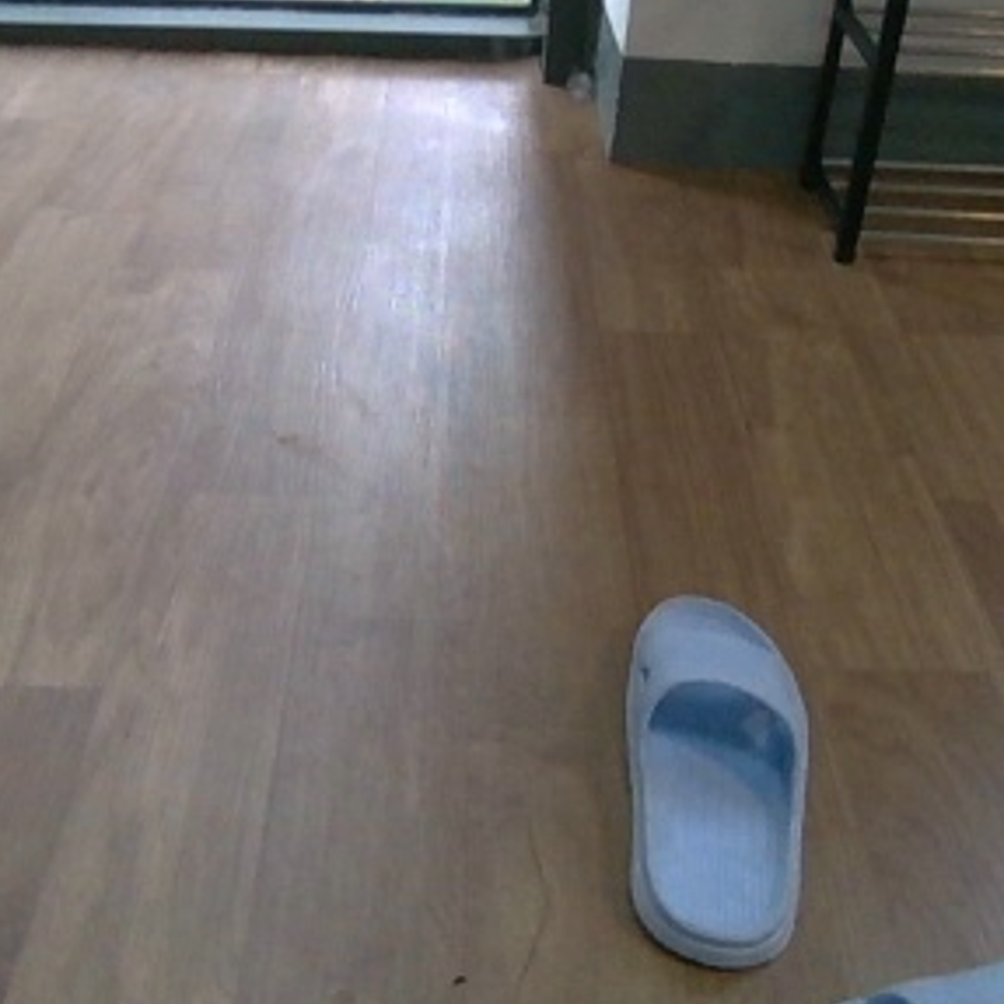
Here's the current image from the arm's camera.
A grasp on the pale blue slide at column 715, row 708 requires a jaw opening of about nine centimetres.
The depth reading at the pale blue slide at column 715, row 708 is seventy-four centimetres.
